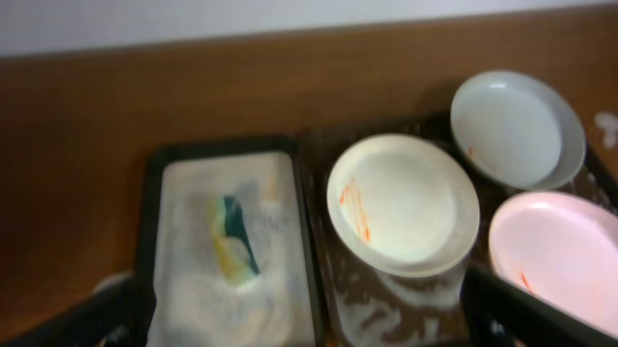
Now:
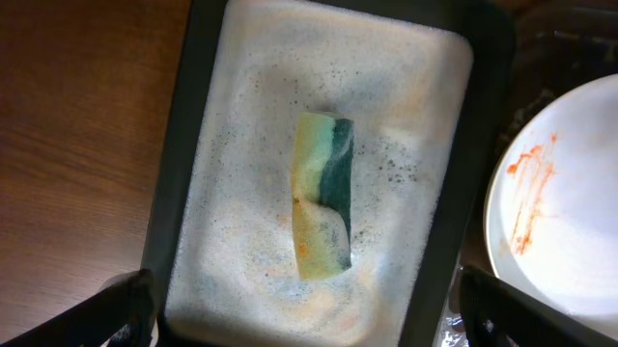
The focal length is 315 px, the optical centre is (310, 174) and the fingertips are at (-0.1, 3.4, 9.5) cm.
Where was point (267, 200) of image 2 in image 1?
[204, 264]
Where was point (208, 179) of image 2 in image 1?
[165, 264]
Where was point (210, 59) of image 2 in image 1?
[157, 199]
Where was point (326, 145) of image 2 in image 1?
[223, 208]
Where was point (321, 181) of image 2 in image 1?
[225, 225]
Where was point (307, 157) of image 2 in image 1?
[215, 217]
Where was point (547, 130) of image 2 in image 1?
[348, 177]
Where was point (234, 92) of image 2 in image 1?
[173, 211]
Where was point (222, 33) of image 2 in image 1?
[162, 185]
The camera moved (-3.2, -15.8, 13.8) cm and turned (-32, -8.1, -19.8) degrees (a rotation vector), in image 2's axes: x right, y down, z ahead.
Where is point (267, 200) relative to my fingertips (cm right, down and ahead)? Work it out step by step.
Match in image 1: (204, 264)
Lens distortion: small
With the camera's turn undone = (204, 264) rotated by (32, 8.1, 19.8) degrees = (257, 53)
Shift in y = 53 - 200 = -147 px
Pixels from centre = 53 - 174 = -121 px
Depth = (focal length * move down - pixels from centre * move ahead) / shift = (315 * (-15.8) - (-121) * 13.8) / (-147) = (-4977 - (-1669.8)) / (-147) = -3307.2 / (-147) = 22.5 cm
Right of the camera = (x - centre x) * depth / focal length = (267 - 310) * 22.5 / 315 = -3.1 cm
Down from the camera = (y - centre y) * depth / focal length = (200 - 174) * 22.5 / 315 = 1.9 cm
Offset = (right, down, depth) - fingertips = (-3.1, 1.9, 22.5) - (-0.1, 3.4, 9.5) = (-3.0, -1.5, 13.0) cm
Between the fingers? no
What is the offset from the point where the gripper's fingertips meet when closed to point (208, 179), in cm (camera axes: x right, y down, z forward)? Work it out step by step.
Match in image 1: (165, 264)
Lens distortion: small
With the camera's turn undone = (165, 264) rotated by (32, 8.1, 19.8) degrees = (221, 39)
Shift in y = 39 - 179 = -140 px
Pixels from centre = 39 - 174 = -135 px
Depth = (focal length * move down - pixels from centre * move ahead) / shift = (315 * (-15.8) - (-135) * 13.8) / (-140) = (-4977 - (-1863)) / (-140) = -3114 / (-140) = 22.2 cm
Right of the camera = (x - centre x) * depth / focal length = (208 - 310) * 22.2 / 315 = -7.2 cm
Down from the camera = (y - centre y) * depth / focal length = (179 - 174) * 22.2 / 315 = 0.4 cm
Offset = (right, down, depth) - fingertips = (-7.2, 0.4, 22.2) - (-0.1, 3.4, 9.5) = (-7.1, -3.0, 12.7) cm
Between the fingers? no
